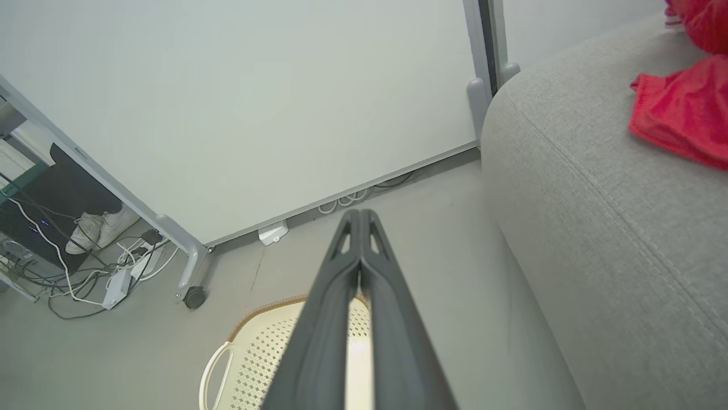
Q: The point at (582, 368) further away than the point at (376, 65)? (yes/no)
A: No
Q: camera distance: the point at (205, 158) less than the point at (192, 45)? (yes/no)
A: No
Q: how far is the point at (205, 158) from the point at (582, 368) in real life
Give it in mm.
A: Approximately 806 mm
Q: what depth is the point at (297, 79) at
Give it in mm.
A: Approximately 596 mm
Q: How far is the point at (297, 79) from the point at (192, 45)? Give it in mm.
A: Approximately 211 mm
